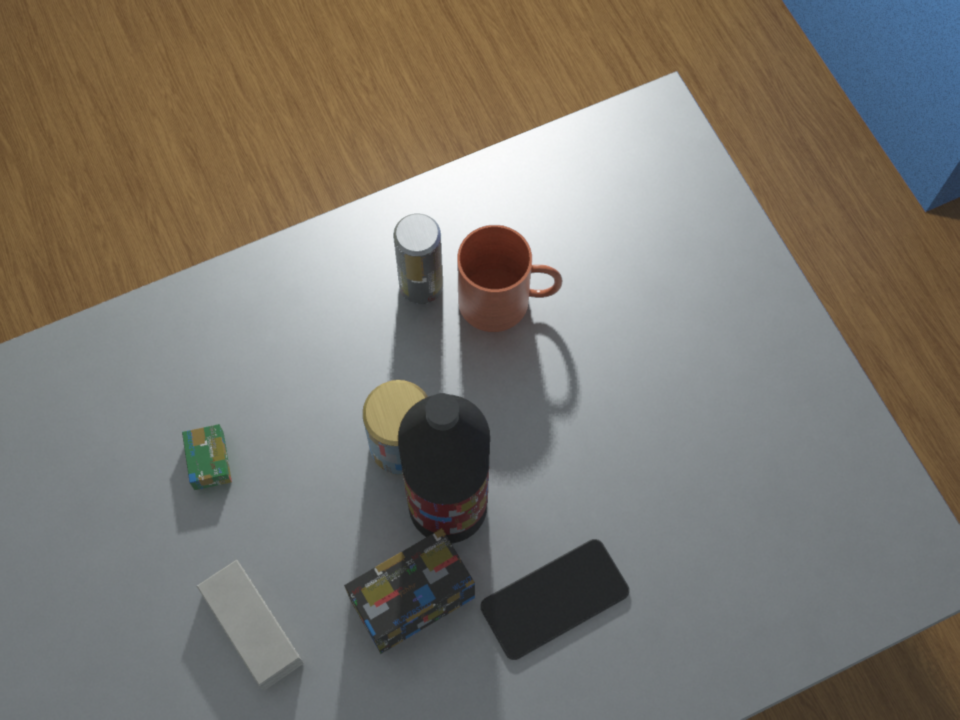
**Question:** How far away from the viewer does the mug near (498, 268) sit in feet? Answer in JSON.
**Answer:** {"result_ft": 5.1}

**Question:** Estimate the distance that separates the can near (419, 258) and the mug near (498, 268). [feet] Answer in JSON.
**Answer:** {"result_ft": 0.5}

**Question:** which is nearer, the can near (419, 258) or the spot at pixel (91, 8)
Answer in JSON.
**Answer:** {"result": "can near (419, 258)"}

**Question:** Please tell me the depth of the spot at pixel (490, 272) as seen from the camera. [feet] Answer in JSON.
**Answer:** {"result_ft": 5.1}

**Question:** please estimate depth for the phone near (554, 599)
[feet] Answer in JSON.
**Answer:** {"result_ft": 4.6}

**Question:** distance from camera to the block near (250, 625) in feet? Answer in JSON.
**Answer:** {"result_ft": 4.5}

